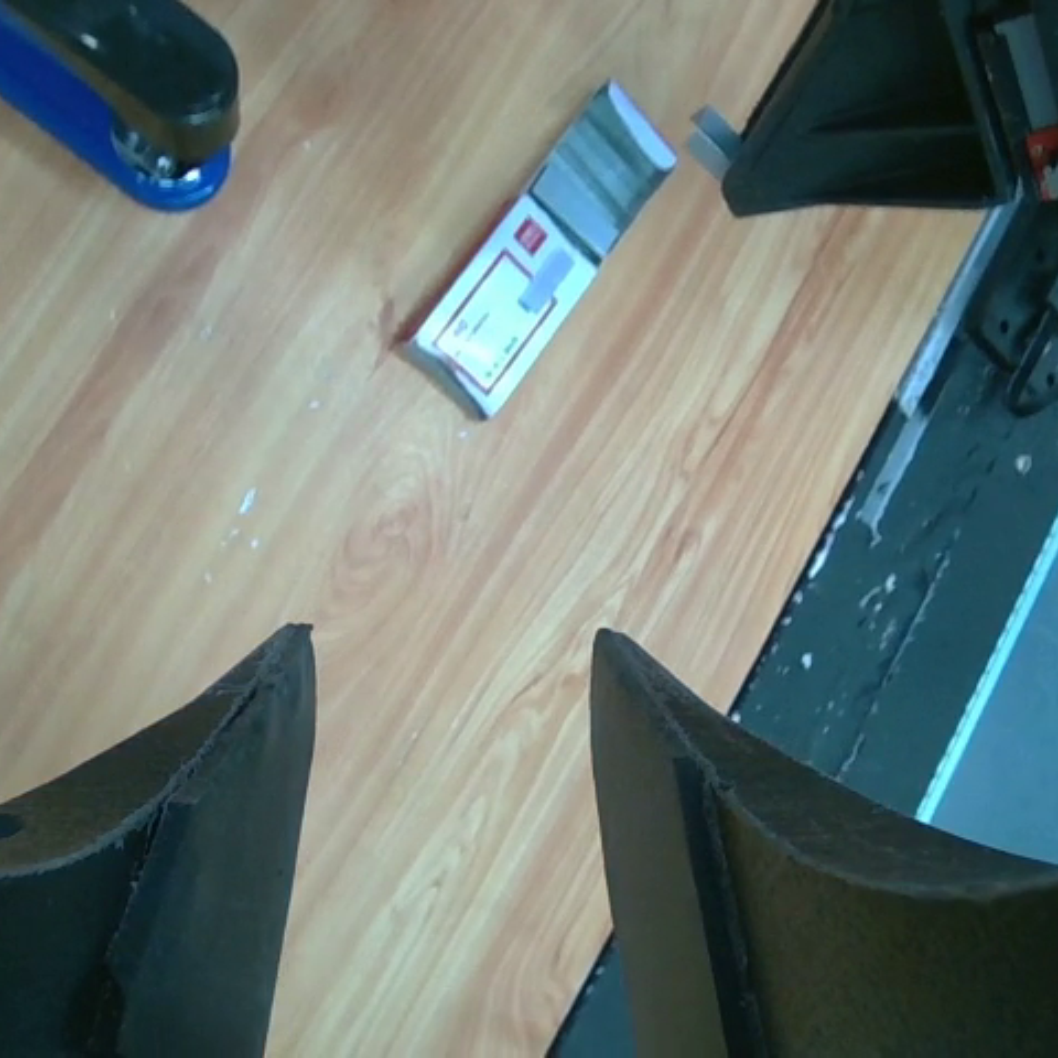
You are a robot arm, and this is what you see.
**Question:** Width of the box please.
**Answer:** 39 millimetres

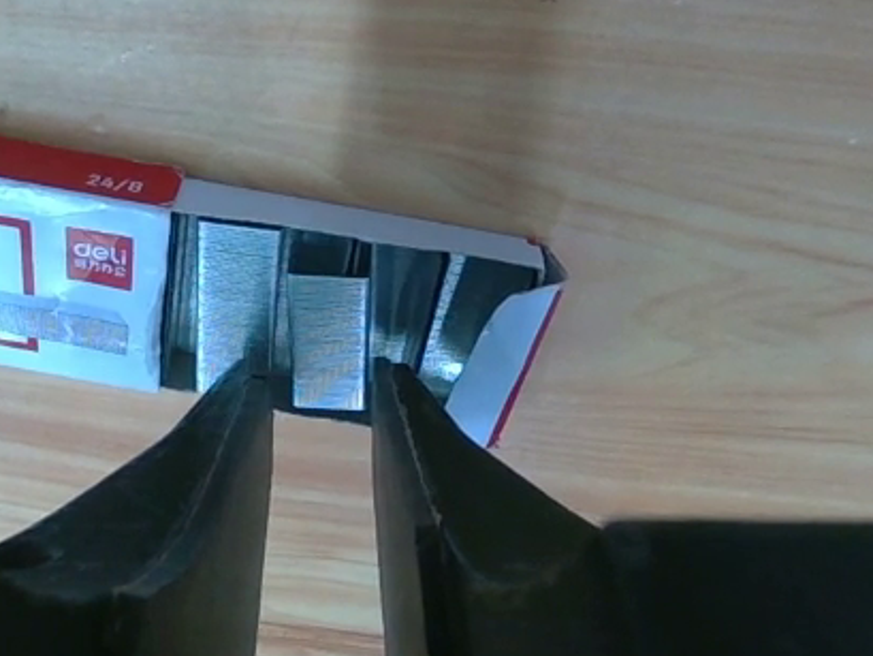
**Question:** Width of the silvery staple strip near [327, 300] please.
**Answer:** 12 millimetres

